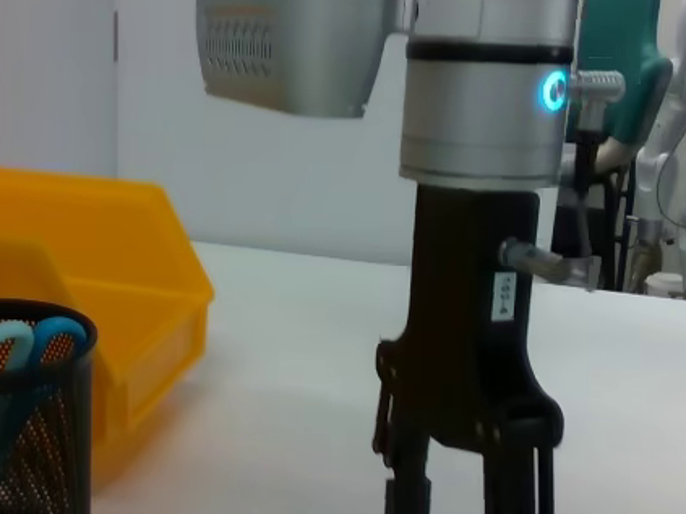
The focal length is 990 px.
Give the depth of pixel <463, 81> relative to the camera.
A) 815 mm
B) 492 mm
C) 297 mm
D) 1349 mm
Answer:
C
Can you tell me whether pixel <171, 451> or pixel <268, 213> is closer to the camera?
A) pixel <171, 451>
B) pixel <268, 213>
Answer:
A
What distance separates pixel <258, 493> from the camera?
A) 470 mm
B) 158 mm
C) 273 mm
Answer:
A
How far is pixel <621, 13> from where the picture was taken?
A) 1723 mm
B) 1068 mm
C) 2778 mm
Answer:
A
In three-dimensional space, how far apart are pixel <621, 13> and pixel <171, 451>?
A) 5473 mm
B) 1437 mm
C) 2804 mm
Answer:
B
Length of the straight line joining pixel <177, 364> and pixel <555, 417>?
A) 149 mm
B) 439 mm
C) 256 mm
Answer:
C
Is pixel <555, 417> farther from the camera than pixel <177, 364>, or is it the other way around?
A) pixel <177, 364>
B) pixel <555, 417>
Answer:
A
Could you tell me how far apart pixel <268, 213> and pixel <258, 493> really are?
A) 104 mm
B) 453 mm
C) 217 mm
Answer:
B
